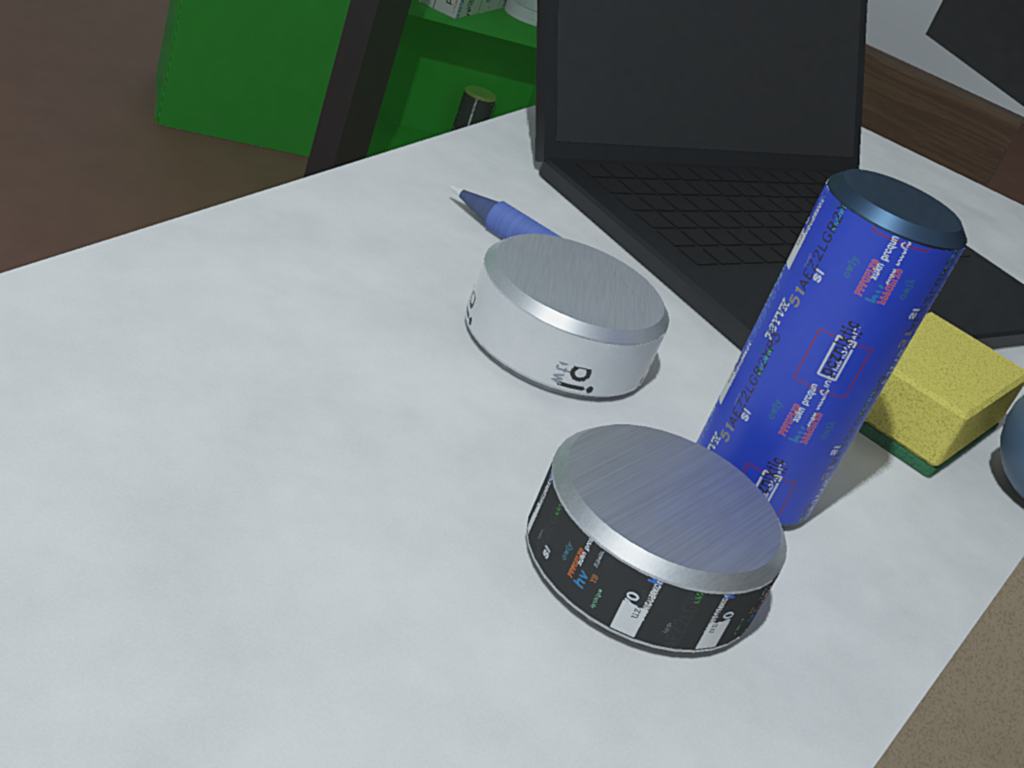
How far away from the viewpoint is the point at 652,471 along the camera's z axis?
16.82 inches

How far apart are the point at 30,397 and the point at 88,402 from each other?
0.02 m

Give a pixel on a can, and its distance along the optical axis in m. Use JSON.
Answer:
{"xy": [832, 334], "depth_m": 0.441}

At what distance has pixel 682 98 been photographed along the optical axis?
0.78 metres

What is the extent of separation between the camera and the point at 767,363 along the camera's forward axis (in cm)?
45.9

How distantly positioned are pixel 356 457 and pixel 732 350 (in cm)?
24.1

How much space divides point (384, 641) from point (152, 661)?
68 mm

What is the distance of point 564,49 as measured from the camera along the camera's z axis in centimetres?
71.2

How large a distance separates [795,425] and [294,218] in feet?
0.83

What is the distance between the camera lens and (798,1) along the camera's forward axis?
83.6 cm

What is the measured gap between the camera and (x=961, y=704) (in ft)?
1.18

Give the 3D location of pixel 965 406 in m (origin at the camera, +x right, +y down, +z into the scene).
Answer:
(0.202, 0.010, 0.556)

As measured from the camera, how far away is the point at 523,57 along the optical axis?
8.097ft

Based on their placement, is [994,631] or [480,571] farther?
[480,571]

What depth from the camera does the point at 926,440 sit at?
562 millimetres

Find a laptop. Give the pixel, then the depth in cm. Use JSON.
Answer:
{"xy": [720, 144], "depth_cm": 80.4}

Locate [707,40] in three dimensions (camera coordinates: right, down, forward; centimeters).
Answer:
(12.3, -21.6, 78.5)

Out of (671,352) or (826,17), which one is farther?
(826,17)

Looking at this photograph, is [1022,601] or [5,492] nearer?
[1022,601]
